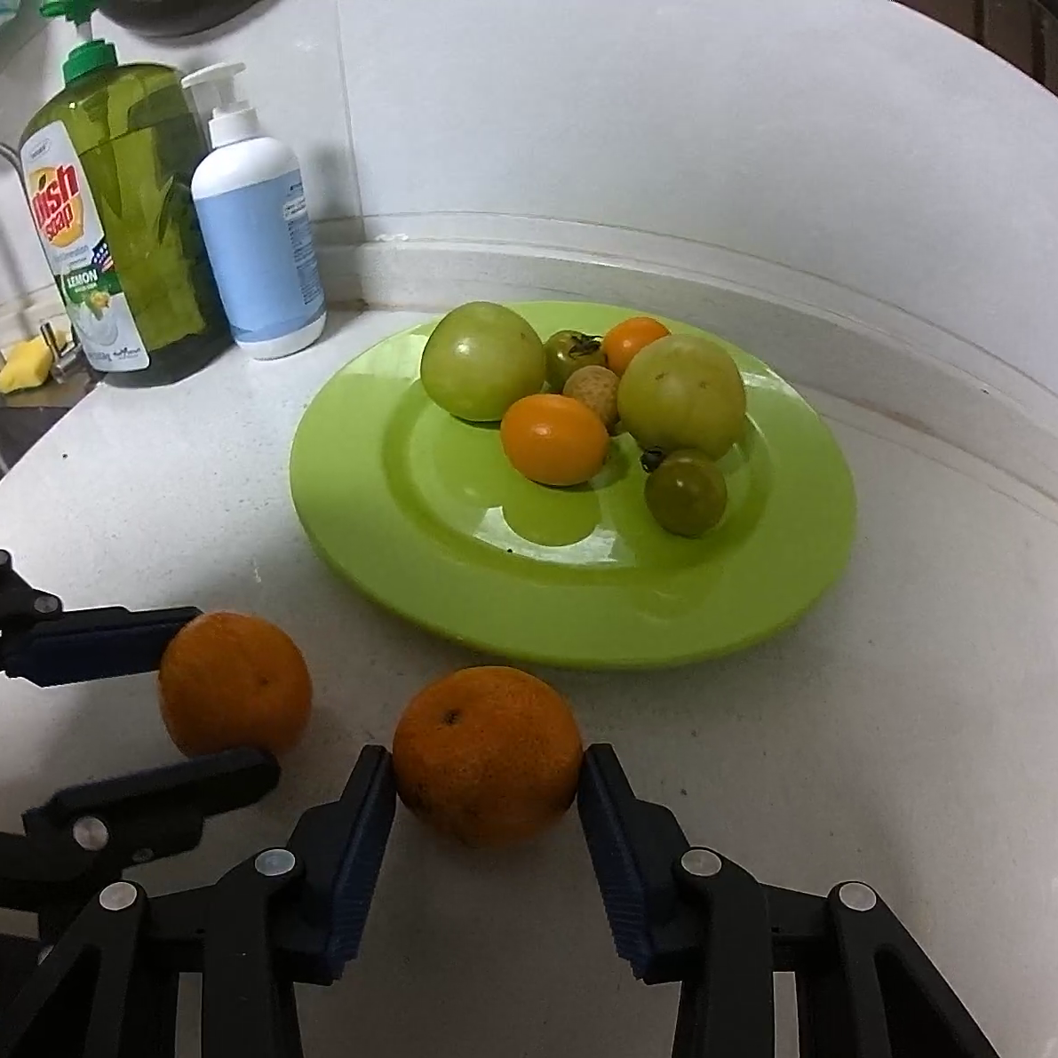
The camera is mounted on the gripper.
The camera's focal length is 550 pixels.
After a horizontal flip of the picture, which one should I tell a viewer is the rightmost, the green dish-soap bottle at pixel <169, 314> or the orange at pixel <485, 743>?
The green dish-soap bottle.
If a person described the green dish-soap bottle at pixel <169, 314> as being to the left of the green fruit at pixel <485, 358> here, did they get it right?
Yes.
